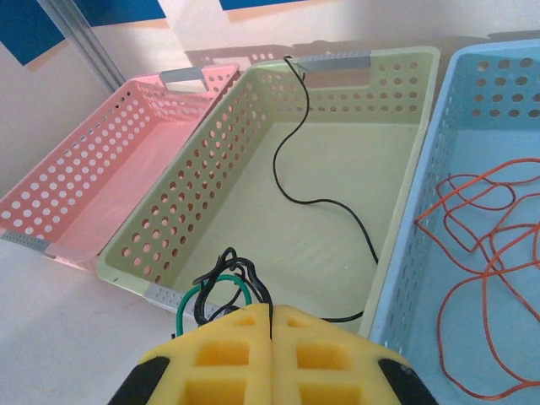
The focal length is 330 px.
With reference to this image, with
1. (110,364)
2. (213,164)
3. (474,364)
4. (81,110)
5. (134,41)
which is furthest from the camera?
(81,110)

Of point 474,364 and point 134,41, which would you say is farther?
point 134,41

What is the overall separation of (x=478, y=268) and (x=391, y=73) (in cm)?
20.0

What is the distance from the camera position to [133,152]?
20.25 inches

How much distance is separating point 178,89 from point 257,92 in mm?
143

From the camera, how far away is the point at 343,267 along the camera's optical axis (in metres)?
0.273

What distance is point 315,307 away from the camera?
0.259 meters

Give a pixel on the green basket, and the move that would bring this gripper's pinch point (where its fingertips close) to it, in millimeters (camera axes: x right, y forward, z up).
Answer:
(253, 181), offset (-18, 285, 57)

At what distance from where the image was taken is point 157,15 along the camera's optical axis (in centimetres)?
51.2

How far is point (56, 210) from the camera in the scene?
424mm

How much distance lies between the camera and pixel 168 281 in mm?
313

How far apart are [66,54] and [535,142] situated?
0.776m

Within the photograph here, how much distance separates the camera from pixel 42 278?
15.54 inches

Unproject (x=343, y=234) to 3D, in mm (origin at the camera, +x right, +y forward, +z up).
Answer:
(67, 293, -29)

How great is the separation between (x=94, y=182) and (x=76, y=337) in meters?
0.223

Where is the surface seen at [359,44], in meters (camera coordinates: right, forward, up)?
(0.100, 0.362, 0.174)

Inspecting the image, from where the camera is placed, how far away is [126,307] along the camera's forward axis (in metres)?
0.325

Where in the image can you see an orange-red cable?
(460,181)

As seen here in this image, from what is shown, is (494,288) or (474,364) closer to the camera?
(474,364)
